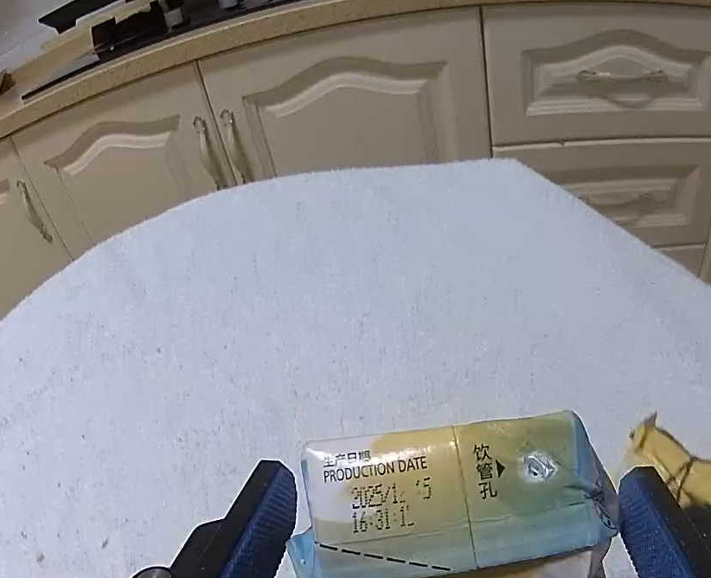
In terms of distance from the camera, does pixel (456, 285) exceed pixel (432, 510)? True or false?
True.
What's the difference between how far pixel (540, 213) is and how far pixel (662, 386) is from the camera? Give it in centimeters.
About 10.9cm further away.
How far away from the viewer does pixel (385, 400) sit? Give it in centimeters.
It's about 23.8cm away.
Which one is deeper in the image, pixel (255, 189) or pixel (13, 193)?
I think pixel (13, 193).
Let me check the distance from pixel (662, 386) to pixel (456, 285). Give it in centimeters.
About 11.9cm apart.
